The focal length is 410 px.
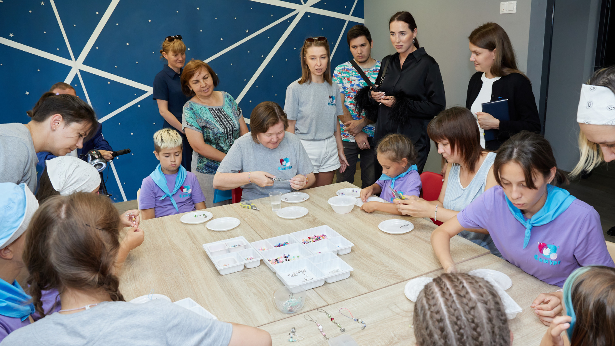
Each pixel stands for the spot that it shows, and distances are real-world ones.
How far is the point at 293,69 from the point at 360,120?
73.7 inches

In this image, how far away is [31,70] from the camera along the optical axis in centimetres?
411

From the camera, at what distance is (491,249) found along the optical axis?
6.68 feet

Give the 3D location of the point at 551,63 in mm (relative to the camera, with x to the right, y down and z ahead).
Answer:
(2372, -1066, 3986)

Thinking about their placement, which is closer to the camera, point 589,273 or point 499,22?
point 589,273

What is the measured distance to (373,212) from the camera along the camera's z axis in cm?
229

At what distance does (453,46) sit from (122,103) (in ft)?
11.6

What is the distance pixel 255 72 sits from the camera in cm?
493

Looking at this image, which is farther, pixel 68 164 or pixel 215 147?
pixel 215 147

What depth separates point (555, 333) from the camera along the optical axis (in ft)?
3.30

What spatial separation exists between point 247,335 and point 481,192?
4.74 ft

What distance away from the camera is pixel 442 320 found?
811 millimetres

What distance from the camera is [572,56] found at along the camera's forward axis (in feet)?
13.0

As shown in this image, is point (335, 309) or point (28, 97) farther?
point (28, 97)

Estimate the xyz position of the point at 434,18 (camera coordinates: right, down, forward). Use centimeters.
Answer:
(134, -163, 432)

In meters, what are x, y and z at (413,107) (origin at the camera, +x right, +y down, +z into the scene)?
(0.77, -0.48, 2.99)

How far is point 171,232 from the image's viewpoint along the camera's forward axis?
7.04 feet

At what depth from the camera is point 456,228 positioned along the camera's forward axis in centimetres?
178

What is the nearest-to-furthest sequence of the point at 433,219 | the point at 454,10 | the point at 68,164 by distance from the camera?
the point at 68,164
the point at 433,219
the point at 454,10

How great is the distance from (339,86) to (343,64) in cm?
24

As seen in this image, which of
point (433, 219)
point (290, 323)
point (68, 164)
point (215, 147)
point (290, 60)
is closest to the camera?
point (290, 323)

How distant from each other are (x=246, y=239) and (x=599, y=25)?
3911mm

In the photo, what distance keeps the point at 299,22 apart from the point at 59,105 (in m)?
3.57
